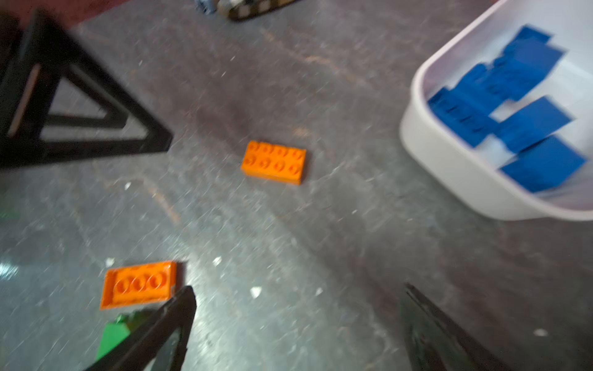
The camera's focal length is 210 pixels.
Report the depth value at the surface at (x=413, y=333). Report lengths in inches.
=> 3.2 in.
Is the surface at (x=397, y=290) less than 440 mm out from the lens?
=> Yep.
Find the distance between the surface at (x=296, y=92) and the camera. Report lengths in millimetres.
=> 275 mm.
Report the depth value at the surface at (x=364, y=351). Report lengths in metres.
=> 0.176 m.
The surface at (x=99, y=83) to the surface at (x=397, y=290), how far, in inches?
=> 10.0 in.
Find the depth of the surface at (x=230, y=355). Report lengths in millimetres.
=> 183 mm.
